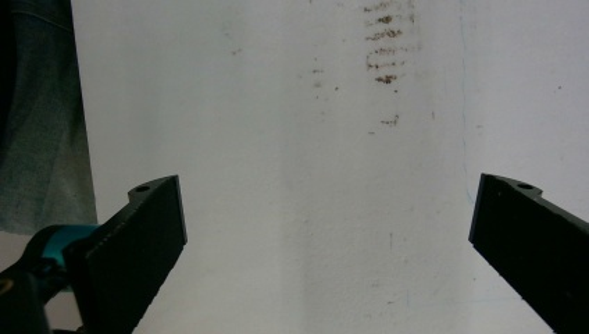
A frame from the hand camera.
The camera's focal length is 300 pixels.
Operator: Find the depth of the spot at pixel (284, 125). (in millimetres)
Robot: roughly 238 mm
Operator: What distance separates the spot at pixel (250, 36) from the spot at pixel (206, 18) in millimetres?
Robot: roughly 36 mm
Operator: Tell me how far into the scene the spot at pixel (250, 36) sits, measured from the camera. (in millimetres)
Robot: roughly 232 mm
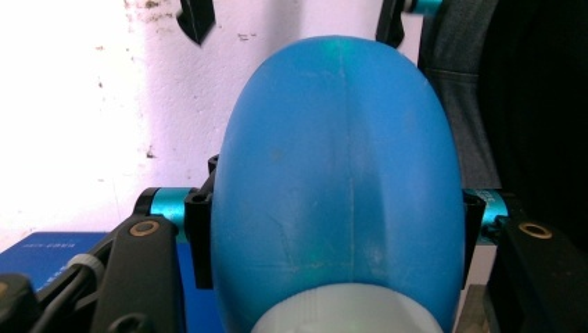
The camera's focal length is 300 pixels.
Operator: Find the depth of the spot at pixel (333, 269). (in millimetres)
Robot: roughly 62 mm
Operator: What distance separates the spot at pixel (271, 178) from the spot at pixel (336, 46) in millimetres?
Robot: roughly 39 mm
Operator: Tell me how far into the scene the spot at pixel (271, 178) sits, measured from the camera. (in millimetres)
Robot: roughly 67 mm
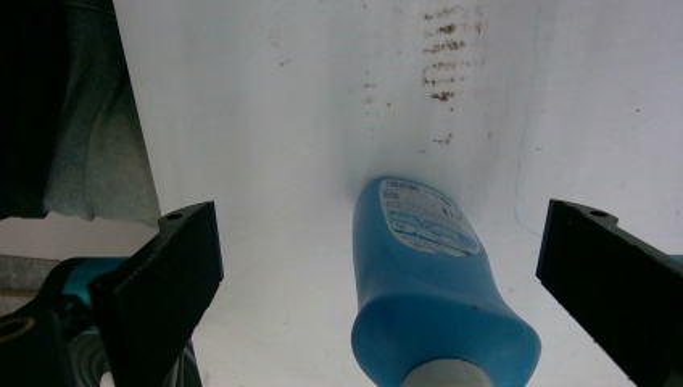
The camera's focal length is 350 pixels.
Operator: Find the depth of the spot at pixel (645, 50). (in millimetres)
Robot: roughly 239 mm
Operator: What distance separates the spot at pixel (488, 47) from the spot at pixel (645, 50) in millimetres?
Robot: roughly 105 mm
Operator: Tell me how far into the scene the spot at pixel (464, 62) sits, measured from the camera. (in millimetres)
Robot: roughly 249 mm
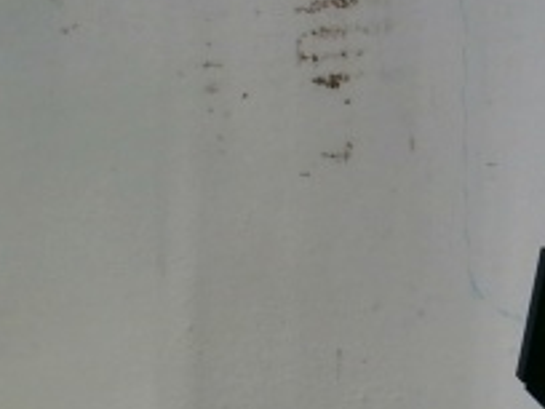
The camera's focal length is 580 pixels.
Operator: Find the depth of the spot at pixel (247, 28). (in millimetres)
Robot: roughly 264 mm
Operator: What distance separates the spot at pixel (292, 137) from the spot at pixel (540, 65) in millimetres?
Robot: roughly 121 mm
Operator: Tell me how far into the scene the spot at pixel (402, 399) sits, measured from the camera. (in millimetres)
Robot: roughly 283 mm
